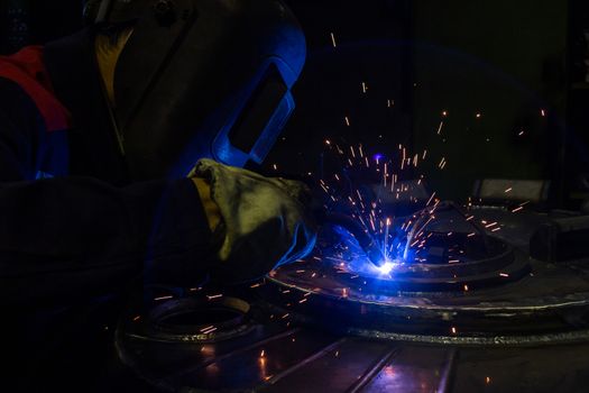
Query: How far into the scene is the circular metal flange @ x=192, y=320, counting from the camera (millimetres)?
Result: 1058 mm
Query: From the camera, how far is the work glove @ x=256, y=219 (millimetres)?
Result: 867 mm
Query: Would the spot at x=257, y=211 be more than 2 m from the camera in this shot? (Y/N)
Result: N
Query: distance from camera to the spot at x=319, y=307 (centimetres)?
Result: 97.2 cm
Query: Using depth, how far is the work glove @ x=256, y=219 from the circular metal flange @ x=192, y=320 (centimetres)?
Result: 24.9 cm
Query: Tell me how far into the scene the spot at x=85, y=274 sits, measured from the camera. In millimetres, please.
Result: 829 mm
